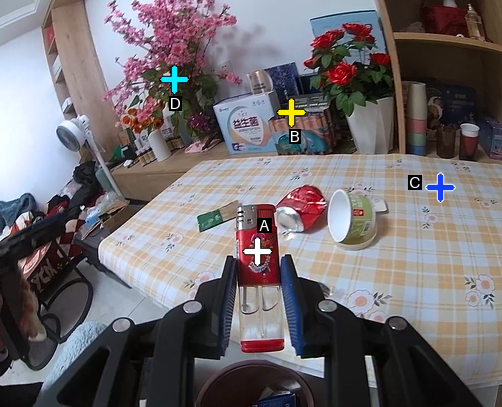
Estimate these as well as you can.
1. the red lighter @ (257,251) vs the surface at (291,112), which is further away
The surface at (291,112)
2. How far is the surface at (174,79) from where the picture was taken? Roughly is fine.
40 inches
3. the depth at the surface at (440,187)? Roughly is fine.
16 inches
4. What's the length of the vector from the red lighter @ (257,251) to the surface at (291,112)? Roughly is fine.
32 inches
